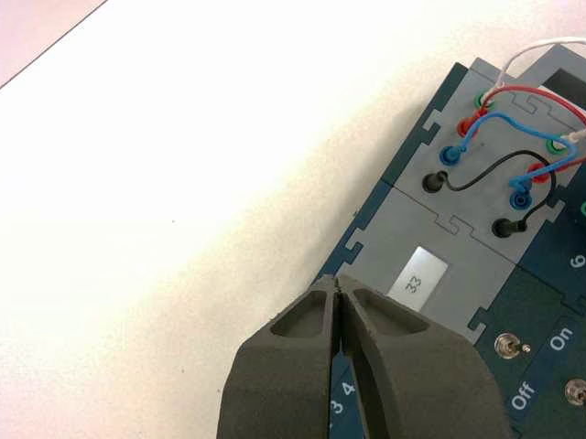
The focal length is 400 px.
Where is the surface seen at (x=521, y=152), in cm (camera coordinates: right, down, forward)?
(15.9, -4.7, 26.9)

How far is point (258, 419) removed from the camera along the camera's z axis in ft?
0.23

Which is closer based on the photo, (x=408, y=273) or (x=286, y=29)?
(x=408, y=273)

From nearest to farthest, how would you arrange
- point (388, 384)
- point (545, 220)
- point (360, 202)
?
point (388, 384), point (545, 220), point (360, 202)

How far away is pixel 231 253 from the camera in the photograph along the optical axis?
38.1cm

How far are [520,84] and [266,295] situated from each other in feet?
0.88

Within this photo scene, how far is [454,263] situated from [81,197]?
35.4 centimetres

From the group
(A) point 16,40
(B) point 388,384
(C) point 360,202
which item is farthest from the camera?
(A) point 16,40

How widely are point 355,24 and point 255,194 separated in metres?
0.19

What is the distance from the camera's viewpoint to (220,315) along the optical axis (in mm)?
379

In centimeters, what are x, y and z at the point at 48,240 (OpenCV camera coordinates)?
(-24.4, 2.2, 40.6)

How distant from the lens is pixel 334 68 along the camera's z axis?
38.1cm

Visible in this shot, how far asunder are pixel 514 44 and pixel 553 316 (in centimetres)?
25.4

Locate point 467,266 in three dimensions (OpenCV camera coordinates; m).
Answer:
(0.121, 0.033, 0.270)

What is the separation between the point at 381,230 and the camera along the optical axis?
0.28 m

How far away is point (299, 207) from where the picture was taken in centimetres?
37.6

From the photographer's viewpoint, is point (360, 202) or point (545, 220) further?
point (360, 202)

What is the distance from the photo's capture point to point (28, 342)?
1.318ft

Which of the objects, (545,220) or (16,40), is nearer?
(545,220)

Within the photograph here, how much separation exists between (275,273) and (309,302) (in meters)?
0.27

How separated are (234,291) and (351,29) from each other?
276mm

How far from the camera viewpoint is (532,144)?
26.9cm

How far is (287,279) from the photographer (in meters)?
0.37
